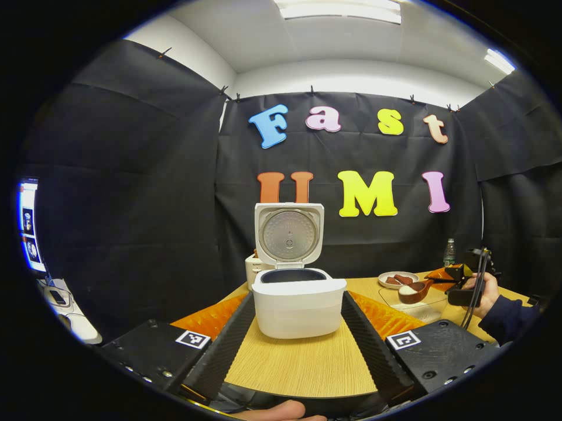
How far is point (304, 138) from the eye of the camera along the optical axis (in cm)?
107.4

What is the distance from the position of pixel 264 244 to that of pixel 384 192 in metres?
0.799

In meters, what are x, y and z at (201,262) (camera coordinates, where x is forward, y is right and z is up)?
(0.924, -0.443, -0.314)

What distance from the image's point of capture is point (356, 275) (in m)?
0.946

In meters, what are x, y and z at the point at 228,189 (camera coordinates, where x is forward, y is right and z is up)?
(1.079, -0.319, 0.144)

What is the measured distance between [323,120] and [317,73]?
0.641 meters

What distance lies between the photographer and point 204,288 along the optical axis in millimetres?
901

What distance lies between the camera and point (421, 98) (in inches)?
36.44

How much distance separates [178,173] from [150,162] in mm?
177

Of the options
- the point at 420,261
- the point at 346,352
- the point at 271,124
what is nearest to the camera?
the point at 346,352

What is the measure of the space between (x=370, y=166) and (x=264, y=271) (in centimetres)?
89.7

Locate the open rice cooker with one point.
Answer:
(298, 307)

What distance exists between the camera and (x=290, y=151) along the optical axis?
3.553ft

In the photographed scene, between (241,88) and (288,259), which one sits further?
(241,88)

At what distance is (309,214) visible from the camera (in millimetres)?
604

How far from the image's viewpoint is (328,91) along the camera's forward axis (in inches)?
41.90

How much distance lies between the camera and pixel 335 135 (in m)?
1.047

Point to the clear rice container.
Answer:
(418, 304)

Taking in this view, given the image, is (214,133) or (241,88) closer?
(214,133)
